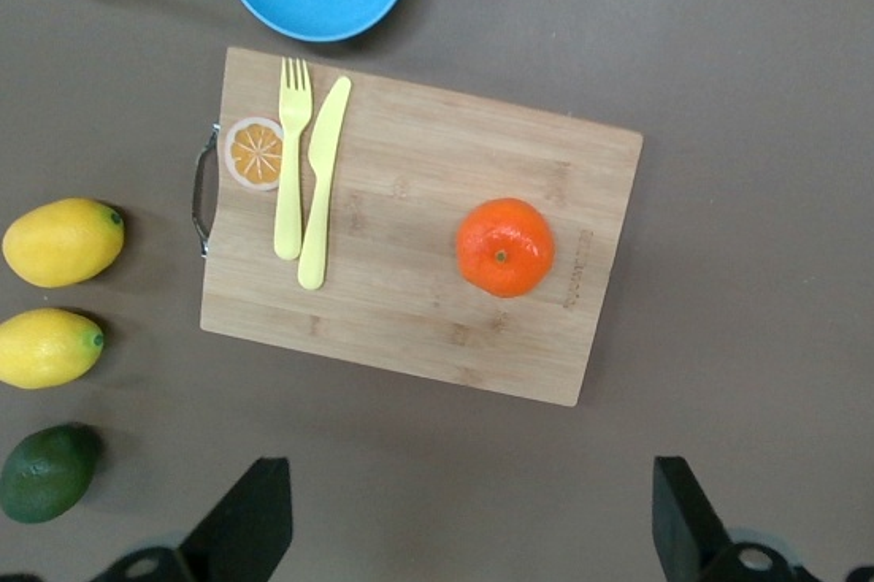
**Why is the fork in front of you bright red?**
The fork isn't red; it is pale yellow-green.

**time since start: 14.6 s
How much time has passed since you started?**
14.6 seconds

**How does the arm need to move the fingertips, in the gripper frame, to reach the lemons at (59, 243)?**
12.9 inches left, 1.3 inches up, 11.6 inches forward

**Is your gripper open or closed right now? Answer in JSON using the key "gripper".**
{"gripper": "open"}

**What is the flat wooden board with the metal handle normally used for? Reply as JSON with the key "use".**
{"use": "cutting and preparing food"}

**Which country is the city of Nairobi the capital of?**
Nairobi is the capital of Kenya.

